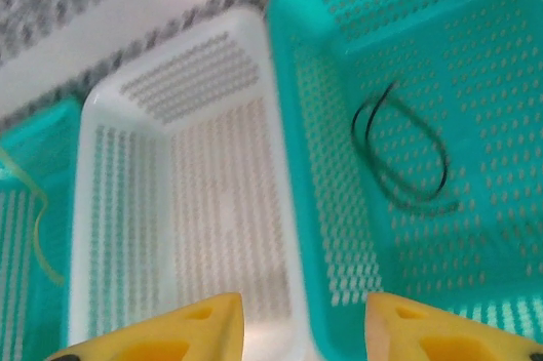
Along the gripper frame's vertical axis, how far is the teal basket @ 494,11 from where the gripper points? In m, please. up by 0.033
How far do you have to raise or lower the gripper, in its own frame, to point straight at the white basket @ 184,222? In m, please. down by 0.213
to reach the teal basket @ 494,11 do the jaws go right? Yes
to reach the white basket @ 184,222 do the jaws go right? No
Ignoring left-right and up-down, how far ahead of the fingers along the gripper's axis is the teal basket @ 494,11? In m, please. 0.343
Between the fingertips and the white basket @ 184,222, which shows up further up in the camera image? The white basket @ 184,222
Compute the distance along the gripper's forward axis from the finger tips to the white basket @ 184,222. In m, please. 0.348
